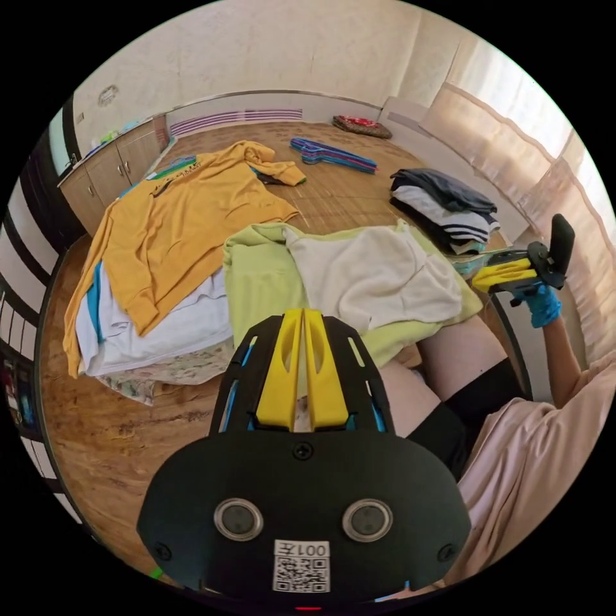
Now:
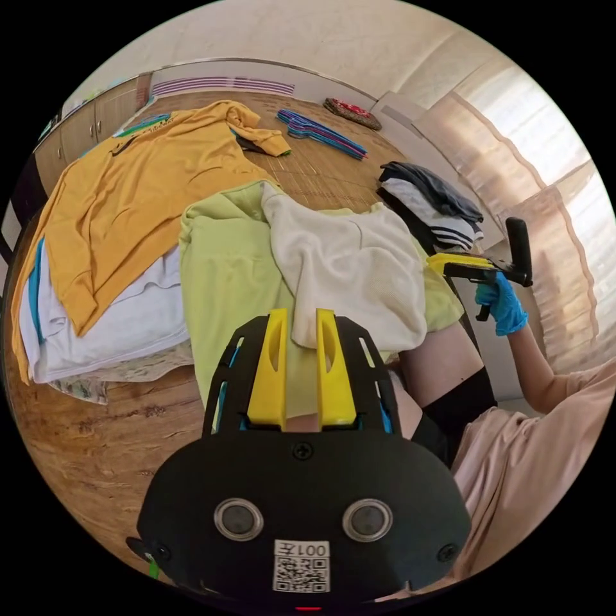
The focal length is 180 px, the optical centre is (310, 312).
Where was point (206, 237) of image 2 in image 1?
[242, 259]
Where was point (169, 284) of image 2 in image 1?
[217, 295]
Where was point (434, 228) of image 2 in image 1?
[446, 227]
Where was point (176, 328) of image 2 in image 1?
[223, 327]
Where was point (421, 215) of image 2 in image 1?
[432, 217]
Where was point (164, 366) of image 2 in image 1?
[211, 369]
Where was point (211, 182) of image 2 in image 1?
[242, 217]
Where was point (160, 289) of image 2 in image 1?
[211, 299]
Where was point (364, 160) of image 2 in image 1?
[376, 173]
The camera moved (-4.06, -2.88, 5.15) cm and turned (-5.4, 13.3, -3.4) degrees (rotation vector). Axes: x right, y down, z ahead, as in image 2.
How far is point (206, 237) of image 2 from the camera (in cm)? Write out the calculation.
In image 1: (242, 259)
Lens distortion: too large to triangulate
Depth ~ 18.5 cm
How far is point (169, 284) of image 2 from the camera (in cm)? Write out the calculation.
In image 1: (217, 295)
Lens distortion: too large to triangulate
Depth ~ 18.7 cm
